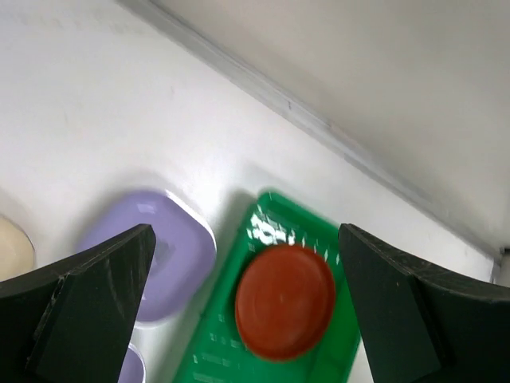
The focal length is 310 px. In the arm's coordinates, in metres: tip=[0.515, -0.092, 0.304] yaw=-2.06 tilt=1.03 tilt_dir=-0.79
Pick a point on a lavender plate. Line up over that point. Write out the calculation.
Lavender plate: at (185, 253)
Spot straight below the gripper: (156, 223)
Offset right in the image ≈ 0.039 m
Offset up in the image ≈ -0.041 m
Image right, in the arm's axes = (cos(yaw), sin(yaw)) = (cos(-2.06), sin(-2.06)) = (-0.470, -0.883)
Image up, in the arm's axes = (-sin(yaw), cos(yaw)) = (0.883, -0.470)
Move = offset right * image right + offset up * image up = 0.039 * (-0.470, -0.883) + (-0.041) * (0.883, -0.470) = (-0.055, -0.015) m
Target = tip + move = (0.515, -0.092) + (-0.055, -0.015) = (0.460, -0.107) m
Length of the move = sqrt((-0.055)^2 + (-0.015)^2) = 0.057 m
Lined up already (within 0.02 m)? 0.057 >= 0.02, so no
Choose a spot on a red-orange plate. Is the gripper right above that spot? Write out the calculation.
Red-orange plate: at (285, 290)
Spot straight below the gripper: (156, 223)
Offset right in the image ≈ 0.187 m
Offset up in the image ≈ -0.103 m
Image right, in the arm's axes = (cos(yaw), sin(yaw)) = (cos(-2.06), sin(-2.06)) = (-0.470, -0.883)
Image up, in the arm's axes = (-sin(yaw), cos(yaw)) = (0.883, -0.470)
Move = offset right * image right + offset up * image up = 0.187 * (-0.470, -0.883) + (-0.103) * (0.883, -0.470) = (-0.179, -0.117) m
Target = tip + move = (0.515, -0.092) + (-0.179, -0.117) = (0.336, -0.209) m
Length of the move = sqrt((-0.179)^2 + (-0.117)^2) = 0.214 m
Lined up (within 0.02 m)? 0.214 >= 0.02, so no
